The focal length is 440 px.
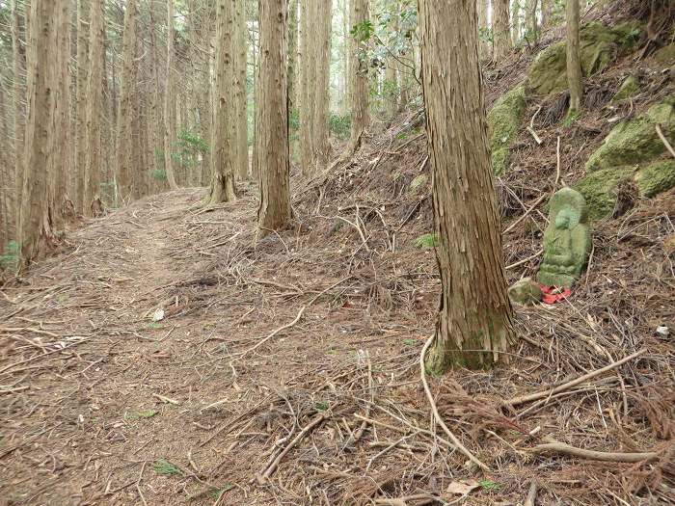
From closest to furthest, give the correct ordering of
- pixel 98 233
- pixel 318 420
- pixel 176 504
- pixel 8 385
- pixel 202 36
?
pixel 176 504
pixel 318 420
pixel 8 385
pixel 98 233
pixel 202 36

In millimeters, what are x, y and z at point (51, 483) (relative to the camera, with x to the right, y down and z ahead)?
(-1594, 1285, 2461)

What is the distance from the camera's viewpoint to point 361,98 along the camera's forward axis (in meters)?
8.91

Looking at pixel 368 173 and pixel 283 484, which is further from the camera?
pixel 368 173

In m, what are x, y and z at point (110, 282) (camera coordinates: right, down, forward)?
(-2.82, 0.37, 5.48)

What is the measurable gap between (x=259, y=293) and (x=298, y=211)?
2739 mm

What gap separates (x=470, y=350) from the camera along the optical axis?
296cm

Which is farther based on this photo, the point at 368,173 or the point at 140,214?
the point at 140,214

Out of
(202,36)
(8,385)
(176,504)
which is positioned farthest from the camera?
(202,36)

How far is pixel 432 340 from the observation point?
3.21 meters

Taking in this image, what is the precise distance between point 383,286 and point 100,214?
9120 mm

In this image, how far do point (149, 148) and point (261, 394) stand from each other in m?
16.9

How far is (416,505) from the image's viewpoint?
205 cm

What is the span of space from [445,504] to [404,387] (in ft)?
3.16

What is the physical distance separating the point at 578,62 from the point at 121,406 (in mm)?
6085

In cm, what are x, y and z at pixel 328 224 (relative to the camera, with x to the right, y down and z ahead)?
(-13, -42, 647)

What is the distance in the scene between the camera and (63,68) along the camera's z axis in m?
8.86

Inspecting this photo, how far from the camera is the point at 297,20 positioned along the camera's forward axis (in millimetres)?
18391

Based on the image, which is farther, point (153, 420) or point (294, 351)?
point (294, 351)

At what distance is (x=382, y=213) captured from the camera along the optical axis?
6.43 m

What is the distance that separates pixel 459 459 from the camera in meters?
2.31

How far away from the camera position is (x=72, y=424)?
2.95 metres

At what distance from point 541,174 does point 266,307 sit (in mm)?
3637
